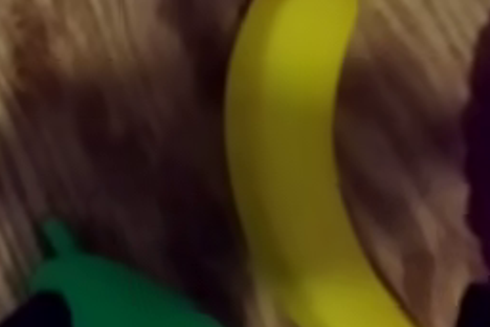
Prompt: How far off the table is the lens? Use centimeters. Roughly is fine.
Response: The camera is 23 cm above the table.

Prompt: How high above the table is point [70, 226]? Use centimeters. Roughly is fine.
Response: Point [70, 226] is 0 cm above the table.

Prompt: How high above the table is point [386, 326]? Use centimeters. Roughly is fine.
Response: Point [386, 326] is 3 cm above the table.

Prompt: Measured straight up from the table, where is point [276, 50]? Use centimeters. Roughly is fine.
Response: Relative to the table, the height of point [276, 50] is 3 cm.

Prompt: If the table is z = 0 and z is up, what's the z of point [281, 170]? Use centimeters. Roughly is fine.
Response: Point [281, 170] is 3 cm above the table.

